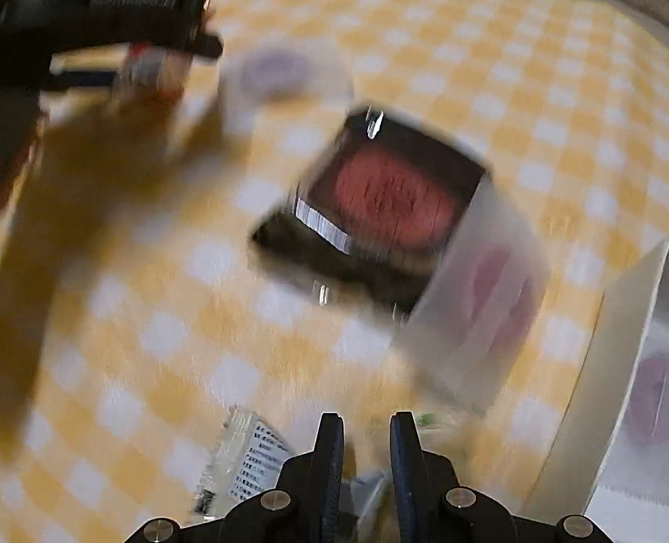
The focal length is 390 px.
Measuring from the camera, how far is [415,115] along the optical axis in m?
0.194

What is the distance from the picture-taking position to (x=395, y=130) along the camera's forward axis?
0.155 meters

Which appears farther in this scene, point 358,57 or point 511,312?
point 358,57

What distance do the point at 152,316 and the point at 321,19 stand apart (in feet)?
0.747

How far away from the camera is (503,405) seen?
129 mm

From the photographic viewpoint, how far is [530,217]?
16.2 cm

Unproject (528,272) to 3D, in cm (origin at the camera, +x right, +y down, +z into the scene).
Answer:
(7.3, -0.1, 13.4)

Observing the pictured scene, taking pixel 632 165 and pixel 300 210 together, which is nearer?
pixel 300 210

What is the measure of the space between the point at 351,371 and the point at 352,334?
0.56 inches

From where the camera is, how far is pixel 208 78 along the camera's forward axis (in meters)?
0.216

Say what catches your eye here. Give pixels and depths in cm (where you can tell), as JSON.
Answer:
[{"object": "white tray", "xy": [621, 341], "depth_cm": 10.4}, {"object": "clear pink-centred packet", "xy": [487, 304]}]

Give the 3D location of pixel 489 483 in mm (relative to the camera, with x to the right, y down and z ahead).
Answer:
(57, 77, 119)

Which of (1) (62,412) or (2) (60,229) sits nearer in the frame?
(1) (62,412)

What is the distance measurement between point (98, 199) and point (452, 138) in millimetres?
194

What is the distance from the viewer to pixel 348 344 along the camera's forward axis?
0.147 metres

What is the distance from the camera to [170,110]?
207 mm

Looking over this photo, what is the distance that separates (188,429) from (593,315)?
0.580 feet

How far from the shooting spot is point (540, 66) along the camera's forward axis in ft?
0.672
